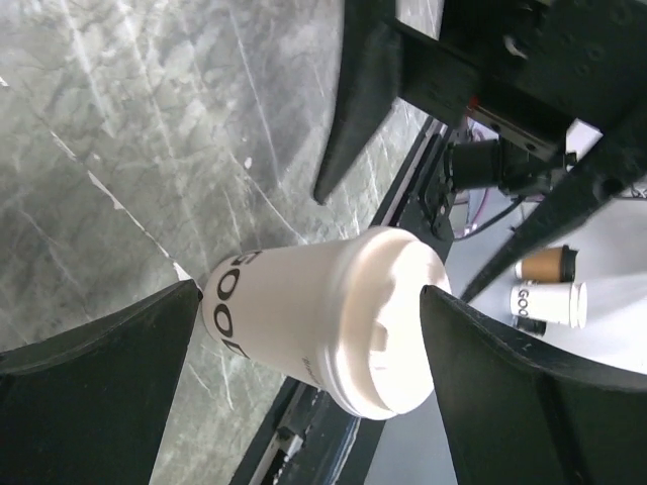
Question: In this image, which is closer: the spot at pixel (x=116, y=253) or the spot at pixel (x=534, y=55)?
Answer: The spot at pixel (x=534, y=55)

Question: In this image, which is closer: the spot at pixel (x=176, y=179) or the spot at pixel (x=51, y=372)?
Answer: The spot at pixel (x=51, y=372)

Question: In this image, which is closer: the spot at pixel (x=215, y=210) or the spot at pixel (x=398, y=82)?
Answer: The spot at pixel (x=398, y=82)

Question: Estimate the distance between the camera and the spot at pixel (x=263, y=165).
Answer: 276 mm

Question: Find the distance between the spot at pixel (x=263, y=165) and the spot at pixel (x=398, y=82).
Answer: 110 mm

